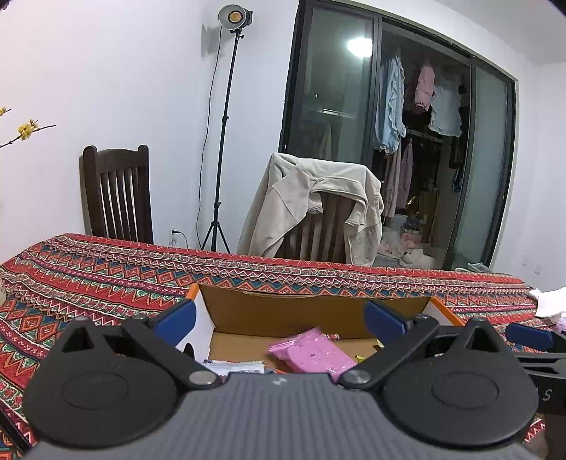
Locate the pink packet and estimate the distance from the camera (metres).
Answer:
[311, 352], 0.273 metres

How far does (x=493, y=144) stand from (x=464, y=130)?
0.63 meters

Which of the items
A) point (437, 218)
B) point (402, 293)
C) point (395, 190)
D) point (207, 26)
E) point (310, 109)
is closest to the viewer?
point (402, 293)

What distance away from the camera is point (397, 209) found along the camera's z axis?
3.19 meters

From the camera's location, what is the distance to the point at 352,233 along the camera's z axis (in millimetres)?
1104

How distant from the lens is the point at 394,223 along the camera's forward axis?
3460 mm

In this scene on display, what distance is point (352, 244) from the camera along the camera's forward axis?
1.12 metres

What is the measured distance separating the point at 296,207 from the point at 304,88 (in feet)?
3.82

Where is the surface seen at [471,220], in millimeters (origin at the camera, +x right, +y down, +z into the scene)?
(1840, -148, 2076)

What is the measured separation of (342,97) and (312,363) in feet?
6.50

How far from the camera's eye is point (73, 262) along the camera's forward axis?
16.15 inches

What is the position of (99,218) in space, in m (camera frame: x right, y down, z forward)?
(-0.537, -0.053, 0.650)

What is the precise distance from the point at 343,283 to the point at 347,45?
196.3cm

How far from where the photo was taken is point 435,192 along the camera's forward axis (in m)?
3.43

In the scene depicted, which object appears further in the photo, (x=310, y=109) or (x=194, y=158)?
(x=310, y=109)

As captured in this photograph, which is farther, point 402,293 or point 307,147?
point 307,147

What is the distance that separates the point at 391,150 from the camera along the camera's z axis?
2.32 meters

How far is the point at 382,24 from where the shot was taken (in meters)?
1.59
